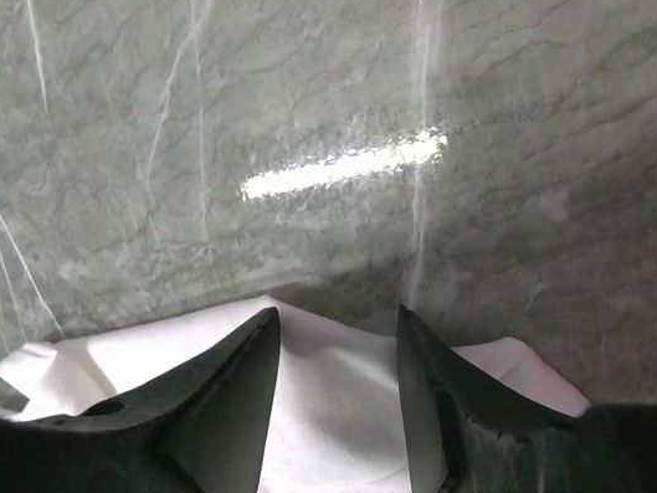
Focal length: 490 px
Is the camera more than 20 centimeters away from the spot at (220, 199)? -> No.
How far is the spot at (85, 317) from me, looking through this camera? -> Approximately 22.1 centimeters.
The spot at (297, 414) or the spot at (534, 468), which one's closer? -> The spot at (534, 468).
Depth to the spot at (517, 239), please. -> Approximately 12.8 centimeters.
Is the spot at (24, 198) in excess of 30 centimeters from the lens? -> No.
